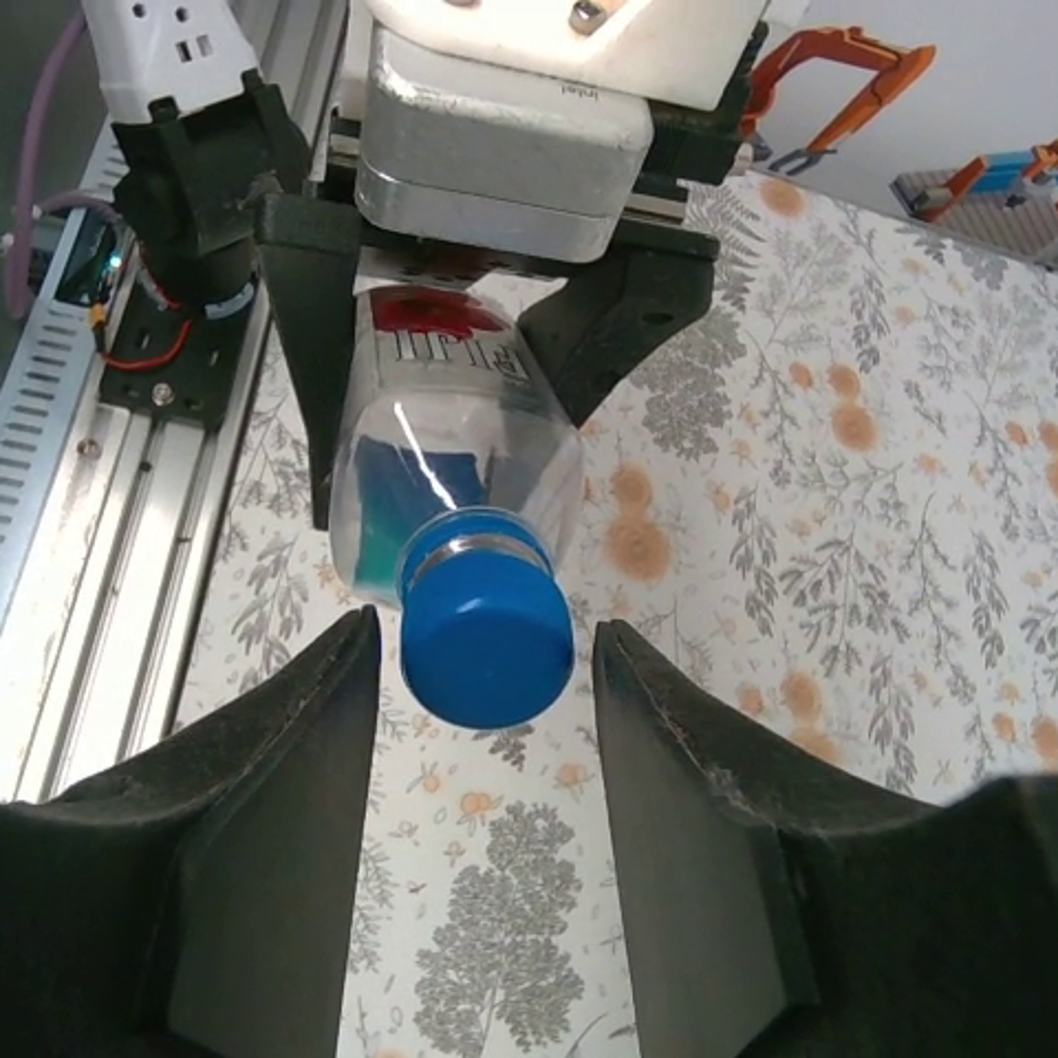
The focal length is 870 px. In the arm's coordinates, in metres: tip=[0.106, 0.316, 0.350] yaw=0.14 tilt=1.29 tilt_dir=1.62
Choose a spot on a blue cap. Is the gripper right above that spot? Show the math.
Blue cap: at (488, 640)
Where the gripper would land: (485, 636)
Error right in the image ≈ -0.001 m
Error up in the image ≈ -0.003 m
Image right, in the arm's axes = (cos(yaw), sin(yaw)) = (cos(0.14), sin(0.14)) = (0.990, 0.140)
Image up, in the arm's axes = (-sin(yaw), cos(yaw)) = (-0.140, 0.990)
Move = error right * image right + error up * image up = -0.001 * (0.990, 0.140) + (-0.003) * (-0.140, 0.990) = (-0.001, -0.003) m
Goal = tip + move = (0.106, 0.316) + (-0.001, -0.003) = (0.105, 0.313) m
Length of the move = sqrt((-0.001)^2 + (-0.003)^2) = 0.003 m
Lined up (within 0.02 m)? 0.003 < 0.02, so yes
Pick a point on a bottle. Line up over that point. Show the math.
Bottle: at (459, 461)
Where the gripper would land: (485, 636)
Error right in the image ≈ 0.000 m
Error up in the image ≈ 0.042 m
Image right, in the arm's axes = (cos(yaw), sin(yaw)) = (cos(0.14), sin(0.14)) = (0.990, 0.140)
Image up, in the arm's axes = (-sin(yaw), cos(yaw)) = (-0.140, 0.990)
Move = error right * image right + error up * image up = 0.000 * (0.990, 0.140) + 0.042 * (-0.140, 0.990) = (-0.006, 0.042) m
Goal = tip + move = (0.106, 0.316) + (-0.006, 0.042) = (0.100, 0.358) m
Length of the move = sqrt((-0.006)^2 + 0.042^2) = 0.042 m
Lined up before moving (within 0.02 m)? 0.042 >= 0.02, so no
